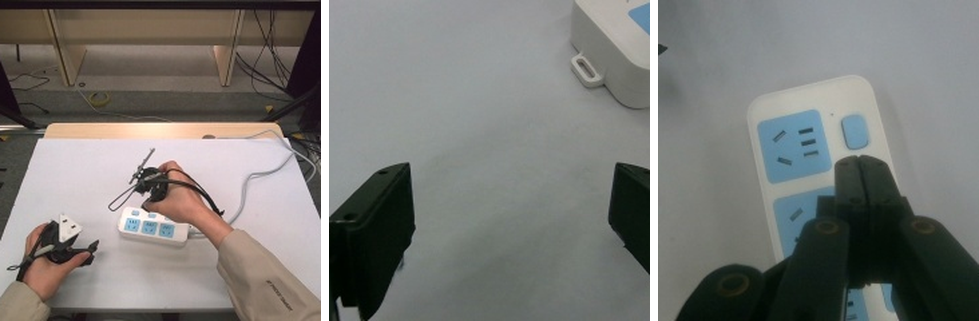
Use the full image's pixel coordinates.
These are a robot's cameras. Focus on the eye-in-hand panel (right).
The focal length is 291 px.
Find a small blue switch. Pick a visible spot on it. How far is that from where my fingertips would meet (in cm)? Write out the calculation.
Where the fingertips would meet: at (855, 182), depth ≈ 11.2 cm
Small blue switch: at (855, 131), depth ≈ 15.4 cm
Ahead = object depth - fingertip depth = 15.4 - 11.2 = 4.2 cm
Right of the fingertips ≈ 0.3 cm
Down from the fingertips ≈ -2.4 cm
Straight-line distance = √(ahead² + right² + down²) = √(4.2² + 0.3² + (-2.4)²) = 4.8 cm
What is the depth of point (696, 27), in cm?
19.2
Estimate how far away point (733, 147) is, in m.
0.183
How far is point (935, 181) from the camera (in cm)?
18.0
